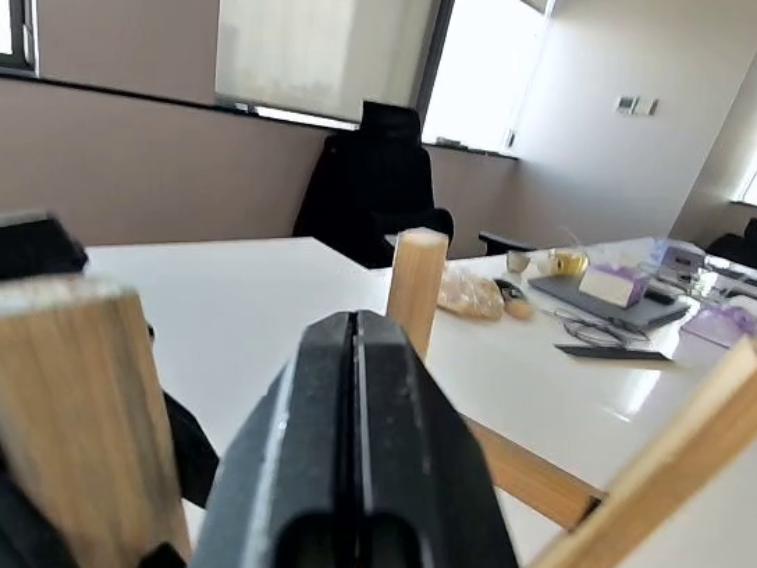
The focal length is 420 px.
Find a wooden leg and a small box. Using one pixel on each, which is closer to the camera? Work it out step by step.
Wooden leg: at (59, 352), depth ≈ 9.6 cm
Small box: at (621, 286), depth ≈ 85.0 cm
Depths: 9.6 < 85.0
Closer: wooden leg
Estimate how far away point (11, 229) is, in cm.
12.0
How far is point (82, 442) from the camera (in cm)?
10.4
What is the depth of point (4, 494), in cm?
10.5
